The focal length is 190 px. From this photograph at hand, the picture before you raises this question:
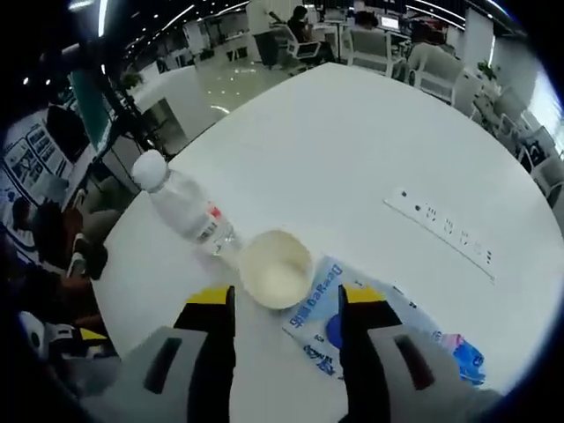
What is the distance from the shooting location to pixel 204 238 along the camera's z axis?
20.0cm

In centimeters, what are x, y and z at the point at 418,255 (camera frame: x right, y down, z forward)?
(19.3, 6.8, 21.5)

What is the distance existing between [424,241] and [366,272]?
110 millimetres

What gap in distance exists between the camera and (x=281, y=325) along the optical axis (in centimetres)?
20.1

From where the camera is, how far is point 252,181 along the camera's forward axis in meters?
0.323

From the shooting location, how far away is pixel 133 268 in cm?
26.3

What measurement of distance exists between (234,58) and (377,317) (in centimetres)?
523.8

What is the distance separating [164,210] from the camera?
155 mm

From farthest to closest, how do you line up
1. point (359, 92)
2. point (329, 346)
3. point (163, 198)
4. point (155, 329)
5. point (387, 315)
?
point (359, 92), point (155, 329), point (329, 346), point (163, 198), point (387, 315)

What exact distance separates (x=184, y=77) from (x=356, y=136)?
1.719 meters

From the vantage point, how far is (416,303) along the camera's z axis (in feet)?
0.597

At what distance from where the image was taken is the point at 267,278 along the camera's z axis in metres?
0.160

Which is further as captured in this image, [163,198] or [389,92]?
[389,92]

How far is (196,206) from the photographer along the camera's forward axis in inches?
6.91

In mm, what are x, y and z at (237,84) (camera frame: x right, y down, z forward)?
(-776, -2018, 2466)

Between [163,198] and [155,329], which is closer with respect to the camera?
[163,198]

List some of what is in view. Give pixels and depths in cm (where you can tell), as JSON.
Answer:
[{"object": "cup", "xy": [275, 267], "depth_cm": 16.4}, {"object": "white power strip", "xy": [445, 233]}, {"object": "packet", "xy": [315, 320], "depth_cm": 19.0}, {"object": "bottle", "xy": [184, 207], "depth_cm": 16.5}]

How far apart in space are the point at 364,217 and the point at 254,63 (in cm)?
432.8
